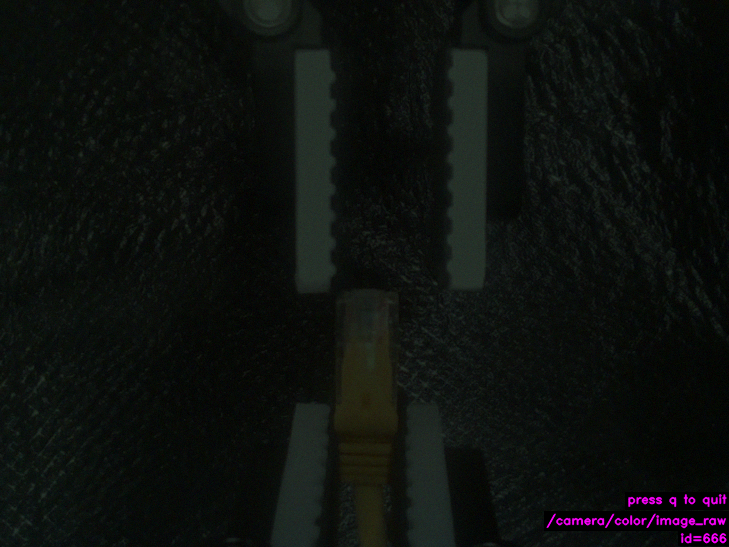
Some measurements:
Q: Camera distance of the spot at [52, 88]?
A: The camera is 419mm from the spot at [52, 88].
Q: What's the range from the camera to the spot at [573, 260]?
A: 433mm, roughly.
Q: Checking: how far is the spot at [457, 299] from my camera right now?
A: It's 427mm away.
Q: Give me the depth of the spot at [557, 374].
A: The spot at [557, 374] sits about 430mm away.
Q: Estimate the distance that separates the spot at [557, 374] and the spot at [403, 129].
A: They're about 179mm apart.
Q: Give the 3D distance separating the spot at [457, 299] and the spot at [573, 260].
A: ~77mm
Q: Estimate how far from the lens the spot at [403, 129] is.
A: Somewhere near 429mm.
